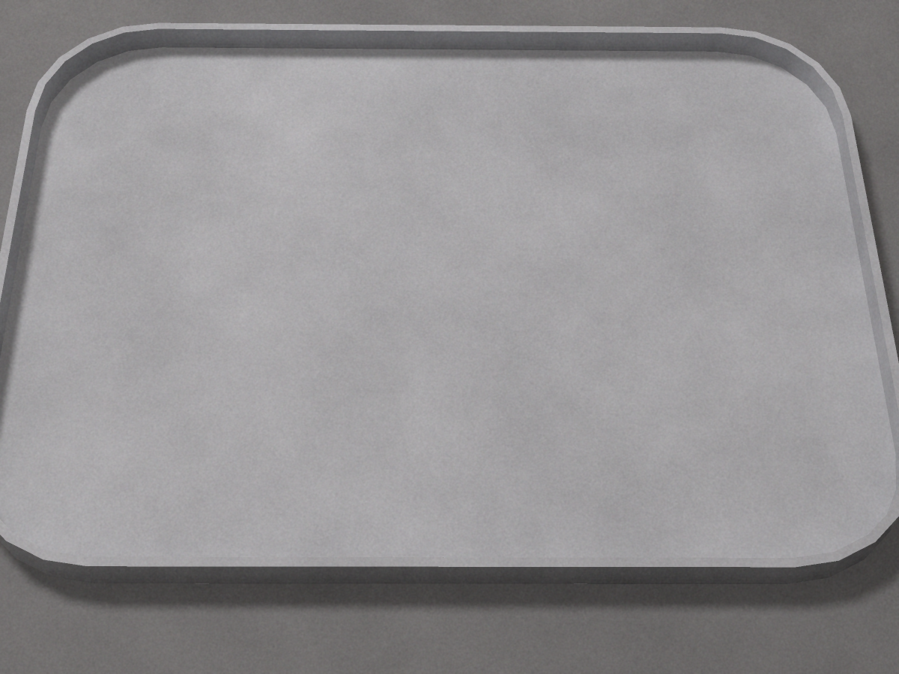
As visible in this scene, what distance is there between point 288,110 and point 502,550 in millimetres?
185

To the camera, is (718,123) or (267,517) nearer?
(267,517)

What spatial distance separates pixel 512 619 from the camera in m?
0.44

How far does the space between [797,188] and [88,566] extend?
26.9 centimetres

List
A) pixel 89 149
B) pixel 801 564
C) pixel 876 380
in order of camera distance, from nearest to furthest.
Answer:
pixel 801 564 < pixel 876 380 < pixel 89 149

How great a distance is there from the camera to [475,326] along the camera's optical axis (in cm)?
48.9

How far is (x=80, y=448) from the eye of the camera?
463 millimetres

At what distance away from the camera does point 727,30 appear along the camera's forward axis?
0.55 meters

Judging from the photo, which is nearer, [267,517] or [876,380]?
[267,517]

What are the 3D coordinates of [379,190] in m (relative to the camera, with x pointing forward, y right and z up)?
(0.518, -0.024, 0.051)

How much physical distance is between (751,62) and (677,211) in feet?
0.25

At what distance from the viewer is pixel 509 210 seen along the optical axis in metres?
0.52

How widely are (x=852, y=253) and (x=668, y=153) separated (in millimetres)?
73

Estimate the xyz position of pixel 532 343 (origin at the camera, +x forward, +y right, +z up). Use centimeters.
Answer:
(48.6, 2.7, -0.2)

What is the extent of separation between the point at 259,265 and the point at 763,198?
0.573ft

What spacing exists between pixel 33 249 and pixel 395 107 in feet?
0.45

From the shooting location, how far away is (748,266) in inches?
19.84

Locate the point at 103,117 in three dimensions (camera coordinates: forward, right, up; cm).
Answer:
(53.3, -12.3, 7.8)

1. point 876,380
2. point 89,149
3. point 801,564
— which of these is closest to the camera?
point 801,564

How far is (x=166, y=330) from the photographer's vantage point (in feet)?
1.60

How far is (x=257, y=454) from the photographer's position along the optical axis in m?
0.46

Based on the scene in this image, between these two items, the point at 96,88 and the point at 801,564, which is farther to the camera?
the point at 96,88

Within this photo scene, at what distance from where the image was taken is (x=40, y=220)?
0.51 m
